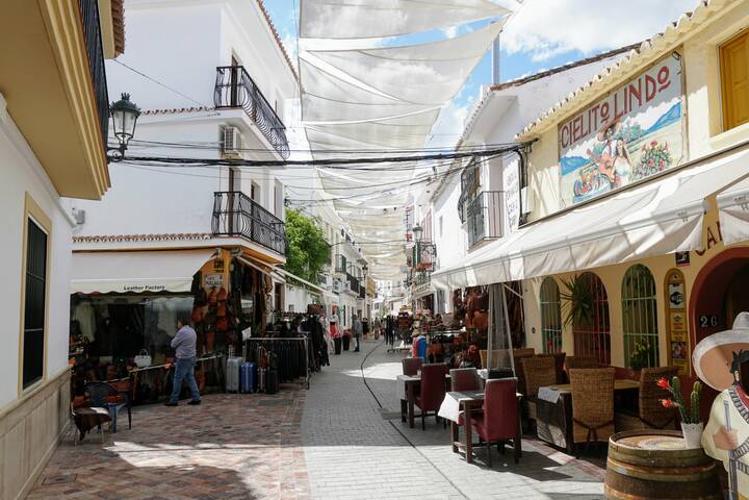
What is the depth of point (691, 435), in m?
4.422
